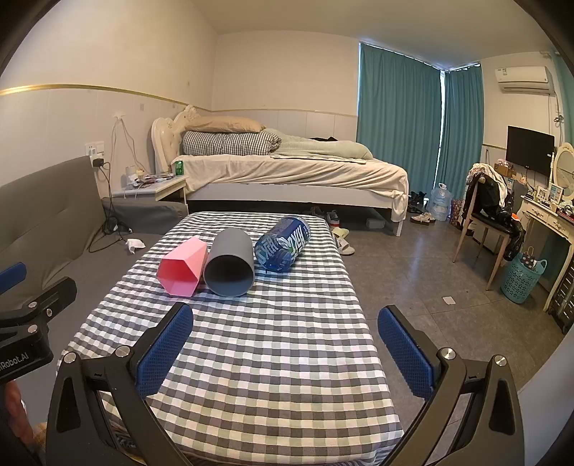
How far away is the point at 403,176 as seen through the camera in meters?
1.570

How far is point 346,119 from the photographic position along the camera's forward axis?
2.759m

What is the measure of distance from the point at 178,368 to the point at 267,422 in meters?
0.108

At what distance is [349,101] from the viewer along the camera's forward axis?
2.654m

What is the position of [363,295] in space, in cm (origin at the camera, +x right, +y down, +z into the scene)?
(40.9, 29.0, 110.6)

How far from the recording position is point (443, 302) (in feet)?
3.311

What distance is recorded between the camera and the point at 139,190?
1089 mm

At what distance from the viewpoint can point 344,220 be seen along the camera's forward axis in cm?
198.2

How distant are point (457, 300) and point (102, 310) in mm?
1537

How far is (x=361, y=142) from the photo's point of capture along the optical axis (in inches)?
114.24

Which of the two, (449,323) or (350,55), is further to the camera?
(350,55)

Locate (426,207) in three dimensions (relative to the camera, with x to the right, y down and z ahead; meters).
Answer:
(2.130, -0.518, 2.880)

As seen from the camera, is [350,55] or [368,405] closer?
[368,405]

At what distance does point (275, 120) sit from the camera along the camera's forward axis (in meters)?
2.766

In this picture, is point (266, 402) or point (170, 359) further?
point (266, 402)

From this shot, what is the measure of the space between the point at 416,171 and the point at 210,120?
3.112 metres

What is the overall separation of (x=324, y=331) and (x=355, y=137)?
3221 millimetres
